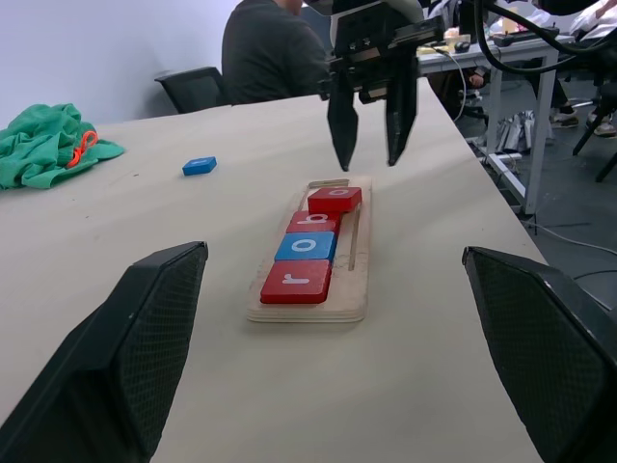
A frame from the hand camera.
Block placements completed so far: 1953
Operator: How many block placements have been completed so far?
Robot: 1953 placements
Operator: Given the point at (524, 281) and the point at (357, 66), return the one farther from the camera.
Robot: The point at (357, 66) is further away.
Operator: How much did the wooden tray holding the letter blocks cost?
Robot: Can't tell from the photo
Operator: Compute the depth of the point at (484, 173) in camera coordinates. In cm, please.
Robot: Approximately 29.3 cm.
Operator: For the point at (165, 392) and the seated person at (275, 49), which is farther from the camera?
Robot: The seated person at (275, 49).
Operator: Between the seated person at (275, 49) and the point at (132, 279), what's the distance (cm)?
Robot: Approximately 105.9 cm.
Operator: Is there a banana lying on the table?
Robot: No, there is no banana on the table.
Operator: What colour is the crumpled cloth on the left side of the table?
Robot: Green
